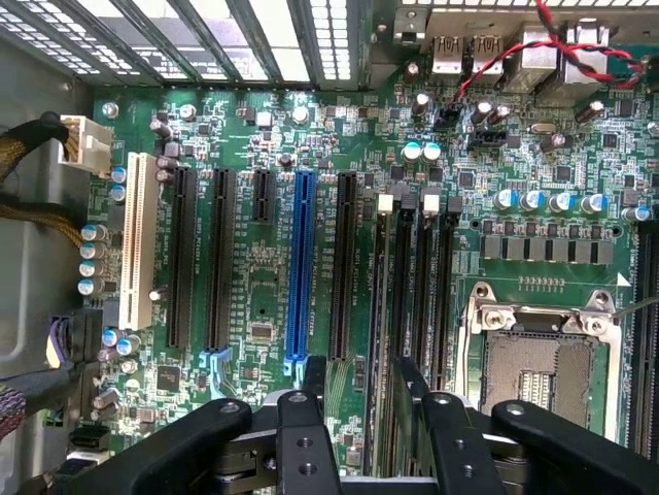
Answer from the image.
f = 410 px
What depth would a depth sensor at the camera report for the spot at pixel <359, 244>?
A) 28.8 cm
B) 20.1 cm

B

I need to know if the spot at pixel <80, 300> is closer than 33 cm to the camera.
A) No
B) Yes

B

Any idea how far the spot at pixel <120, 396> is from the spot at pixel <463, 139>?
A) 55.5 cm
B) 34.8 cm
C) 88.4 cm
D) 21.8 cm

D

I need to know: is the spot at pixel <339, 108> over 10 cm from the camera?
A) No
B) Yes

B

